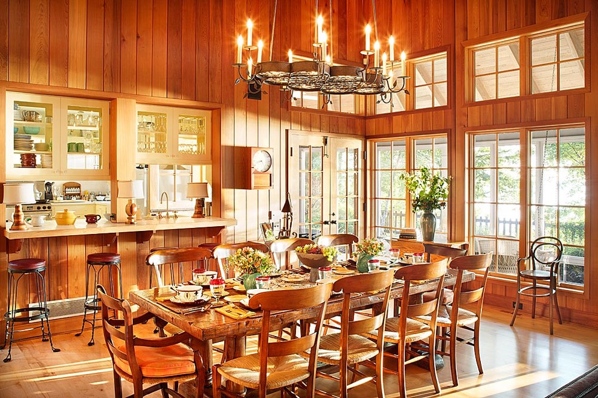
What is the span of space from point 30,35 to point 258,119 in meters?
2.65

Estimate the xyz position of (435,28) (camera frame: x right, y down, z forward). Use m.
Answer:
(1.77, -2.20, 6.59)

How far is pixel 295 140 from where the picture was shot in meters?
6.79

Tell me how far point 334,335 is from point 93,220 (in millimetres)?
3103

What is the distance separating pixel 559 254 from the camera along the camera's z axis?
5.29 metres

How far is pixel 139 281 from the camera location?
565cm

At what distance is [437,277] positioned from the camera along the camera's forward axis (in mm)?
3520

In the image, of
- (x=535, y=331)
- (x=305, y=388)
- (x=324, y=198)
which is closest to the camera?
(x=305, y=388)

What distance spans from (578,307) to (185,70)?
16.5 feet

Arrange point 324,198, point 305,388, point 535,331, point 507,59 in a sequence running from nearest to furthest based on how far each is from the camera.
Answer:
point 305,388 < point 535,331 < point 507,59 < point 324,198

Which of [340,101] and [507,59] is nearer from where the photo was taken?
[507,59]

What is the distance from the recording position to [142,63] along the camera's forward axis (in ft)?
18.4

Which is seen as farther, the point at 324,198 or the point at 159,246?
the point at 324,198

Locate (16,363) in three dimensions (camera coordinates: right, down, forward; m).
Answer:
(-2.33, 1.36, 4.22)

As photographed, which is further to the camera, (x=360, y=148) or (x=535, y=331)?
(x=360, y=148)

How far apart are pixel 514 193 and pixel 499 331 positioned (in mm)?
1715

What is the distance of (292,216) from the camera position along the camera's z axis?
6.59m

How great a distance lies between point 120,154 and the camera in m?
5.44

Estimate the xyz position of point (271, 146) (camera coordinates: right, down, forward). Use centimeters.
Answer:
(-35, -67, 657)

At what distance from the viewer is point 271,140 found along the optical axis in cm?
659

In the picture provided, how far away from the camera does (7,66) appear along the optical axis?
4.81m

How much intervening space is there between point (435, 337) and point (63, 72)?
169 inches

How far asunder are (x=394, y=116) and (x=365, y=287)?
14.9 feet
